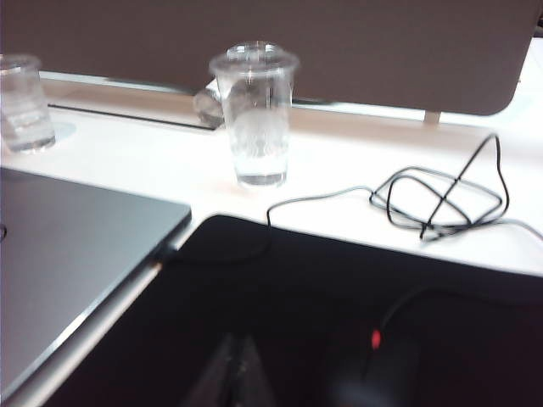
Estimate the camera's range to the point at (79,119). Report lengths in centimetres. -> 67.5 centimetres
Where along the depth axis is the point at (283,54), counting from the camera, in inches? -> 16.5 inches
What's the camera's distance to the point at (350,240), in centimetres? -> 38.3 centimetres
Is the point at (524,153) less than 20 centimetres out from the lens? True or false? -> false
